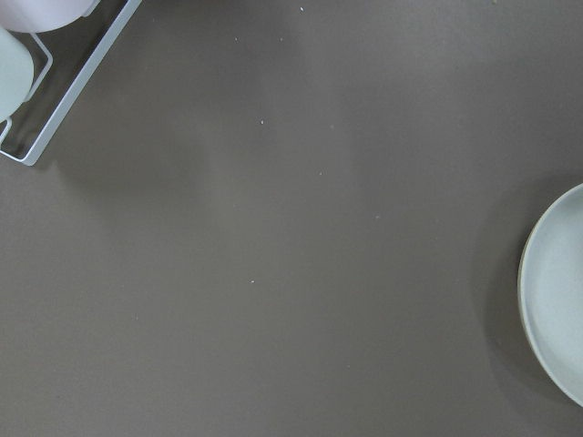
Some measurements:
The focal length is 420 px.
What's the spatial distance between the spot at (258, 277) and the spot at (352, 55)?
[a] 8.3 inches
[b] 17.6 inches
[a] 8.3 inches
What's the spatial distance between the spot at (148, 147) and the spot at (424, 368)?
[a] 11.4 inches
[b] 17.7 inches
[a] 11.4 inches
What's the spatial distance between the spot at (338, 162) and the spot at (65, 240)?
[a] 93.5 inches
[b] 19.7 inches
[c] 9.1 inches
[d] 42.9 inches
[c] 9.1 inches
